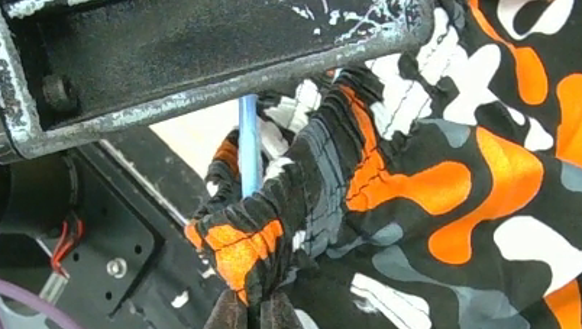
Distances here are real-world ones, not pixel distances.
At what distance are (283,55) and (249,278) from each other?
0.152 ft

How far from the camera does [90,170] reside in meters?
0.432

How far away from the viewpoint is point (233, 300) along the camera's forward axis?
0.434 ft

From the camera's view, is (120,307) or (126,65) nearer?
(126,65)

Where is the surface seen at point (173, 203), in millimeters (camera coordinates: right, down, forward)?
(-79, 27, 416)

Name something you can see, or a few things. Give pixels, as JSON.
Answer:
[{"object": "hanger", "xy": [249, 150]}]

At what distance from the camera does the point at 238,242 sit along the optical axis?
132 mm

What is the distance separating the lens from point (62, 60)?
4.59 inches

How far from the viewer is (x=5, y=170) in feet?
1.253

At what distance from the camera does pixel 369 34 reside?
0.127m

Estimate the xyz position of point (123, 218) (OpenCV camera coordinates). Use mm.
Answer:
(-112, 36, 415)

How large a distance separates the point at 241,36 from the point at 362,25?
2.4cm

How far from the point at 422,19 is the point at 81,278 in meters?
0.362

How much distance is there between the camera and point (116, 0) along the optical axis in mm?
117

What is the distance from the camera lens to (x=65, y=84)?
11.3 cm

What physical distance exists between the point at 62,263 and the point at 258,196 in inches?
13.50

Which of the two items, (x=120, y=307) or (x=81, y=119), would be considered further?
(x=120, y=307)
